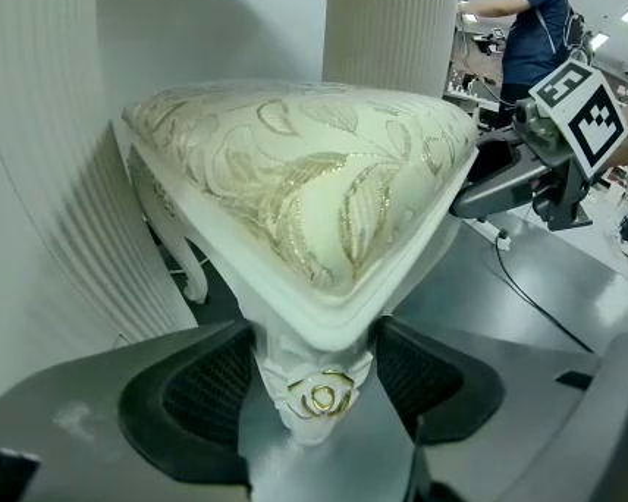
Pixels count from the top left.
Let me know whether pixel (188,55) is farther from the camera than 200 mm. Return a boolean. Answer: true
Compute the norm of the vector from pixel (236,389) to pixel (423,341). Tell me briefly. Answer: A straight line from pixel (236,389) to pixel (423,341) would be 7.3 cm long.
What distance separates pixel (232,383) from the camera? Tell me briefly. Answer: The camera sees pixel (232,383) at a depth of 7.9 cm.
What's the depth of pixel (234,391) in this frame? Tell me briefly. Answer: Pixel (234,391) sits 8.1 cm from the camera.
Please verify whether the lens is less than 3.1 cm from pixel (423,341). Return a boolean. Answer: false
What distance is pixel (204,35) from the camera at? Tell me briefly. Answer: Seen from the camera, pixel (204,35) lies at a depth of 34.6 cm.
